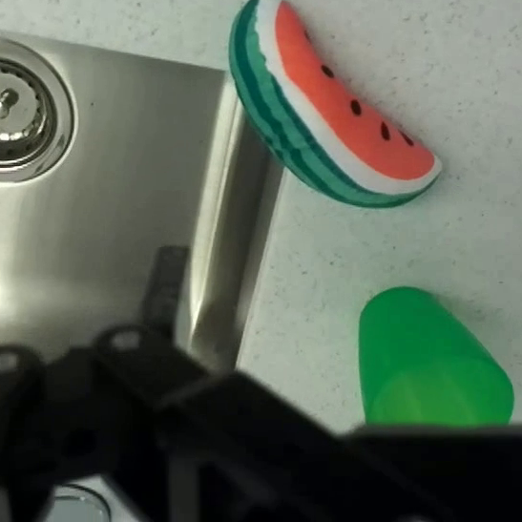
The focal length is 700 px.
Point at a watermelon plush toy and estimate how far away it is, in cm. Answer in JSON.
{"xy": [358, 160], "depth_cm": 33.1}
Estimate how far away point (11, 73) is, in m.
0.536
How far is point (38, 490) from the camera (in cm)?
11.2
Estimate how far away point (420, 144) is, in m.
0.364
